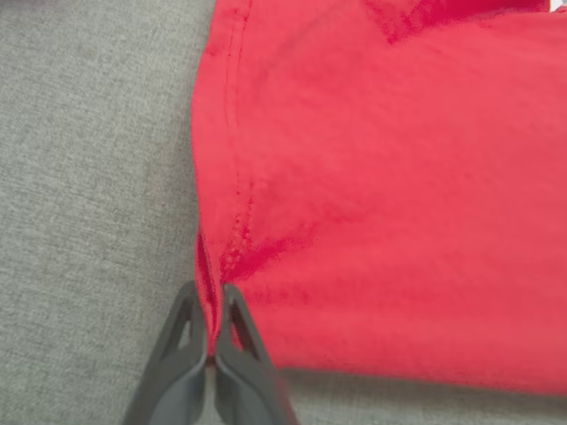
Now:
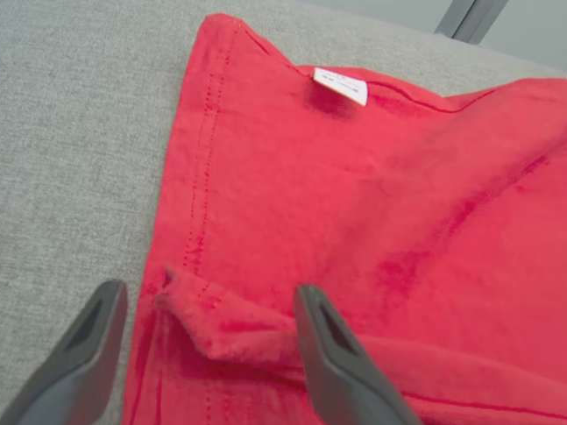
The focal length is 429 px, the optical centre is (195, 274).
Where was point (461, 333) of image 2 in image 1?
[425, 67]
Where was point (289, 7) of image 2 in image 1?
out of view
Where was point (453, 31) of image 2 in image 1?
hidden
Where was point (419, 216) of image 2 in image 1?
out of view
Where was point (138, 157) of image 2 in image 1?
out of view
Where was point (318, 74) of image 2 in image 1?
out of view
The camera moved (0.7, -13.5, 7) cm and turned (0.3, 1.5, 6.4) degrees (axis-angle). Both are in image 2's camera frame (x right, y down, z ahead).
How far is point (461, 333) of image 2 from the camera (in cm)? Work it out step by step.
Same point in image 1: (425, 67)
Lens distortion: small
With the camera's turn undone = (425, 67) rotated by (-0.3, -1.5, -6.4) degrees = (386, 49)
Disparity in y = 49 − 333 = -284 px
Pixels from centre = 49 − 274 = -225 px
Depth = (focal length × move down − pixels from centre × move ahead) ÷ disparity = (429 × (-13.5) − (-225) × 7) ÷ (-284) = (-5791.5 − (-1575)) ÷ (-284) = -4216.5 ÷ (-284) = 14.8 cm
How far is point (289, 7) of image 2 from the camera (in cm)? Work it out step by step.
Same point in image 1: out of view, so can't triangulate
Depth by eye ≈ 27.1 cm
